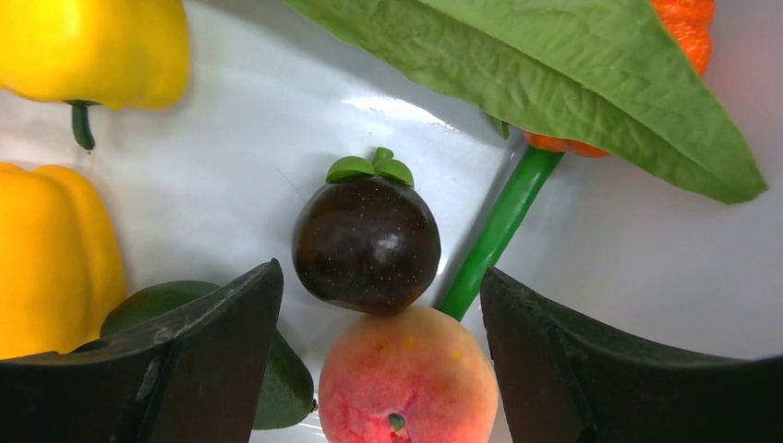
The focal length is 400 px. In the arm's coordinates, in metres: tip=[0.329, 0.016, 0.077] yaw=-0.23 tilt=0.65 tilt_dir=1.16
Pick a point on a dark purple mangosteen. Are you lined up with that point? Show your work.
Dark purple mangosteen: pixel (366, 242)
Spot straight below the gripper: (377, 271)
Error right in the picture ≈ -0.004 m
Error up in the picture ≈ 0.011 m
Picture right, in the arm's axes = (cos(yaw), sin(yaw)) = (cos(-0.23), sin(-0.23)) = (0.974, -0.228)
Picture up, in the arm's axes = (-sin(yaw), cos(yaw)) = (0.228, 0.974)
Move = error right × picture right + error up × picture up = -0.004 × (0.974, -0.228) + 0.011 × (0.228, 0.974) = (-0.001, 0.012) m
Goal = tip + move = (0.329, 0.016) + (-0.001, 0.012) = (0.328, 0.028) m
Distance to move = √((-0.001)² + 0.012²) = 0.012 m
Lined up (within 0.02 m)? 0.012 < 0.02, so yes
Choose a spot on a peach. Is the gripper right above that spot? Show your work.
Peach: pixel (407, 377)
Spot straight below the gripper: (377, 271)
Error right in the picture ≈ 0.011 m
Error up in the picture ≈ -0.041 m
Picture right, in the arm's axes = (cos(yaw), sin(yaw)) = (cos(-0.23), sin(-0.23)) = (0.974, -0.228)
Picture up, in the arm's axes = (-sin(yaw), cos(yaw)) = (0.228, 0.974)
Move = error right × picture right + error up × picture up = 0.011 × (0.974, -0.228) + (-0.041) × (0.228, 0.974) = (0.001, -0.042) m
Goal = tip + move = (0.329, 0.016) + (0.001, -0.042) = (0.330, -0.026) m
Distance to move = √(0.001² + (-0.042)²) = 0.042 m
Lined up (within 0.02 m)? 0.042 ≥ 0.02, so no
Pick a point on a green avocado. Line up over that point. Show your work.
Green avocado: pixel (276, 373)
Spot straight below the gripper: (377, 271)
Error right in the picture ≈ -0.044 m
Error up in the picture ≈ -0.053 m
Picture right, in the arm's axes = (cos(yaw), sin(yaw)) = (cos(-0.23), sin(-0.23)) = (0.974, -0.228)
Picture up, in the arm's axes = (-sin(yaw), cos(yaw)) = (0.228, 0.974)
Move = error right × picture right + error up × picture up = -0.044 × (0.974, -0.228) + (-0.053) × (0.228, 0.974) = (-0.055, -0.042) m
Goal = tip + move = (0.329, 0.016) + (-0.055, -0.042) = (0.274, -0.026) m
Distance to move = √((-0.055)² + (-0.042)²) = 0.069 m
Already lined up (within 0.02 m)? 0.069 ≥ 0.02, so no
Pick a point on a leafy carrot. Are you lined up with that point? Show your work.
Leafy carrot: pixel (683, 24)
Spot straight below the gripper: (377, 271)
Error right in the picture ≈ 0.102 m
Error up in the picture ≈ 0.087 m
Picture right, in the arm's axes = (cos(yaw), sin(yaw)) = (cos(-0.23), sin(-0.23)) = (0.974, -0.228)
Picture up, in the arm's axes = (-sin(yaw), cos(yaw)) = (0.228, 0.974)
Move = error right × picture right + error up × picture up = 0.102 × (0.974, -0.228) + 0.087 × (0.228, 0.974) = (0.119, 0.061) m
Goal = tip + move = (0.329, 0.016) + (0.119, 0.061) = (0.448, 0.077) m
Distance to move = √(0.119² + 0.061²) = 0.134 m
Lined up (within 0.02 m)? 0.134 ≥ 0.02, so no
